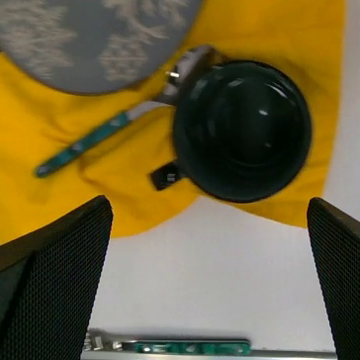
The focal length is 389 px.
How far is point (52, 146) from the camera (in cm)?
37.1
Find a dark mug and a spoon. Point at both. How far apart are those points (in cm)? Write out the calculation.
Dark mug: at (240, 129), depth ≈ 29.0 cm
Spoon: at (114, 127), depth ≈ 33.6 cm
Difference in the image plane ≈ 10.7 cm
Depth difference = 33.6 - 29.0 = 4.6 cm
Straight-line distance = √(difference in the image plane² + depth difference²) = √(10.7² + 4.6²) = 11.6 cm
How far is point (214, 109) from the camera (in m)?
0.287
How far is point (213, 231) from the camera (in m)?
0.355
